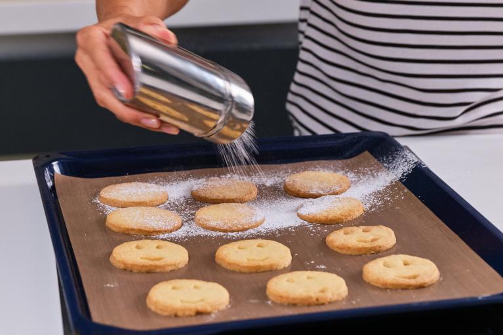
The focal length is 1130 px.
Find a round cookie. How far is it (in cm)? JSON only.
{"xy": [187, 297], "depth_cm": 81.2}
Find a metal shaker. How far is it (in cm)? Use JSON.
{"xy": [183, 86], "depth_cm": 85.6}
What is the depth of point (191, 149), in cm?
108.6
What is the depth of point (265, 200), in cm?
101.4
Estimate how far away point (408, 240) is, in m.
0.923
